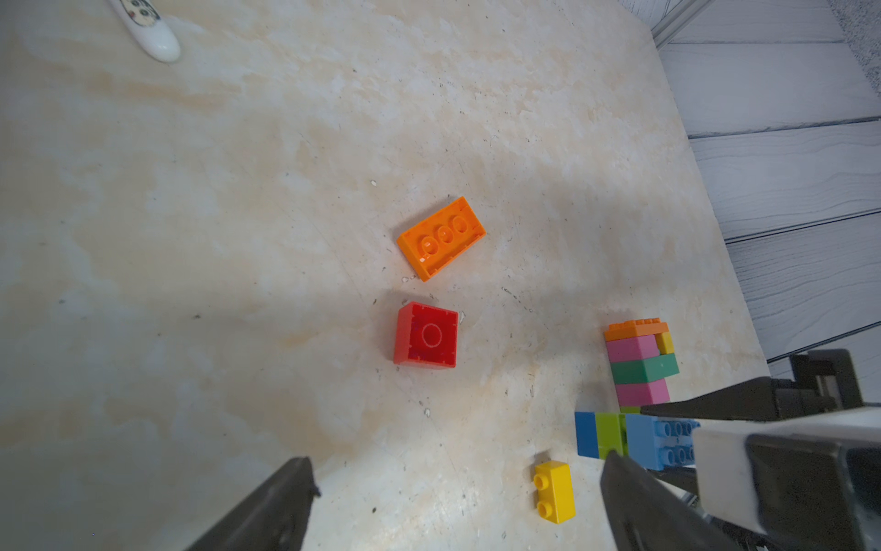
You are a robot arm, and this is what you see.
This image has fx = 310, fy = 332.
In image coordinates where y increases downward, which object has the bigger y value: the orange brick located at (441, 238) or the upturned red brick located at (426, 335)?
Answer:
the upturned red brick
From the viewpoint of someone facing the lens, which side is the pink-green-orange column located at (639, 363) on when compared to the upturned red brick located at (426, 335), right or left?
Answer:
left
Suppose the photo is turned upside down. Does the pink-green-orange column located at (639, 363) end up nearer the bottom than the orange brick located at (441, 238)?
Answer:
no
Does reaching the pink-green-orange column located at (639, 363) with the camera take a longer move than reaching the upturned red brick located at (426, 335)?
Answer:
yes
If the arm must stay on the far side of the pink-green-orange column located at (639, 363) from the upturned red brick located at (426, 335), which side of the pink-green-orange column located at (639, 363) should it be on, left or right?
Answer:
right
